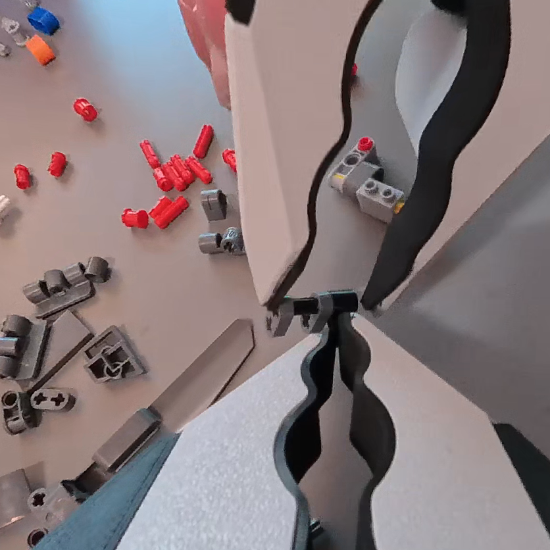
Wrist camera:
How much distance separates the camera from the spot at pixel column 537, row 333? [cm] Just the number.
16.2
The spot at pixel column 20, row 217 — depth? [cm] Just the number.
25.7
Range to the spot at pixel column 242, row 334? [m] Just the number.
0.190
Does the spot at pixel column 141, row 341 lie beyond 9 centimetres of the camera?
yes
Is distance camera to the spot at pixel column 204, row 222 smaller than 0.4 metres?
yes
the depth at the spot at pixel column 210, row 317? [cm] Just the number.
20.0
